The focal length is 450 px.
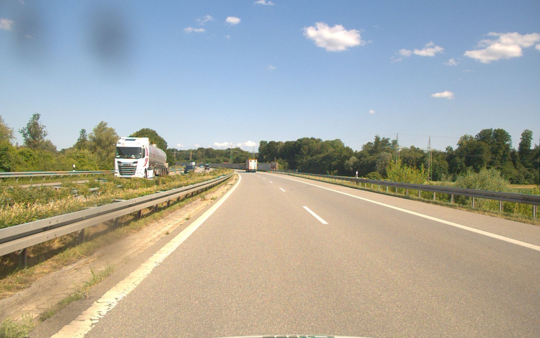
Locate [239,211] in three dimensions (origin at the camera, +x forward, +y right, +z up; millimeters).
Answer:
(15941, -1215, -1515)

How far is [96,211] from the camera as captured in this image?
784 cm

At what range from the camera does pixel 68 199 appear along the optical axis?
791 centimetres

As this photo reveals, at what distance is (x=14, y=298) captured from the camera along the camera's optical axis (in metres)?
5.29

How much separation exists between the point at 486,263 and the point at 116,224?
759 centimetres

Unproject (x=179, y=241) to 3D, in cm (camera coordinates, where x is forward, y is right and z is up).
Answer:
(943, -198, -149)

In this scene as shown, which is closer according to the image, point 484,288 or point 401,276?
point 484,288

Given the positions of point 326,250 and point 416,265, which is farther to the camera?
point 326,250

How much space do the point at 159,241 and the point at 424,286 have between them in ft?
18.3

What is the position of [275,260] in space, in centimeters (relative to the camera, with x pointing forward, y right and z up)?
(746, 2, -148)

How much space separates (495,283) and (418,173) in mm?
28828

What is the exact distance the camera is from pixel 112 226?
33.4 ft

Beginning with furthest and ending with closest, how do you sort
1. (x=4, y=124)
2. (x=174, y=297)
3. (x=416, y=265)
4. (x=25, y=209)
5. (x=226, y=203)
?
(x=4, y=124) → (x=226, y=203) → (x=416, y=265) → (x=25, y=209) → (x=174, y=297)

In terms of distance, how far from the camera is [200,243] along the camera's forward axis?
30.1 ft

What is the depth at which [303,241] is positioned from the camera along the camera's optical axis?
31.0 ft

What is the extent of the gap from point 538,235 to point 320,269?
647 centimetres

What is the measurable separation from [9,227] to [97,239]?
3.57m

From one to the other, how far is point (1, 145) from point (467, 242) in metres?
37.6

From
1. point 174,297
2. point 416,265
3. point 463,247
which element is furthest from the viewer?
point 463,247

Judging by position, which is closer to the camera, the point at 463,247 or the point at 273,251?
the point at 273,251

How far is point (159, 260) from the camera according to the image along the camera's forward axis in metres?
7.45

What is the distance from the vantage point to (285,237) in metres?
10.2

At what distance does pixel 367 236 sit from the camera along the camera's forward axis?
1021cm
